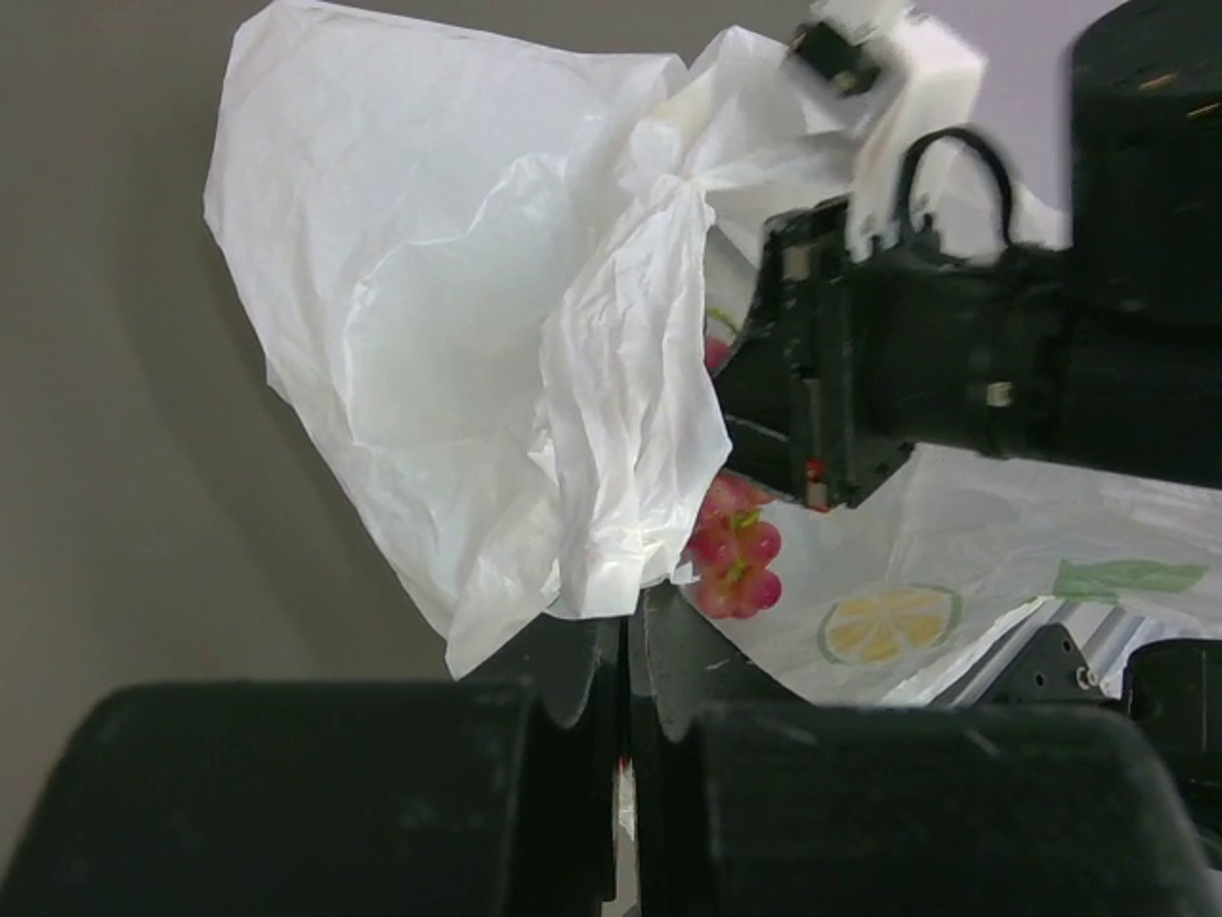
Operator: Give me the longest visible dimension of the printed yellow lemon slice.
Robot: 5.9 centimetres
Operator: Which is nearest the camera out of the green leaf and the printed yellow lemon slice?
Robot: the green leaf
Operator: what depth is the plastic bag at
Robot: 24.5 centimetres
Operator: Calculate the distance from the green leaf at x=1117, y=575 to the plastic bag at x=440, y=325.
Robot: 26.7 centimetres
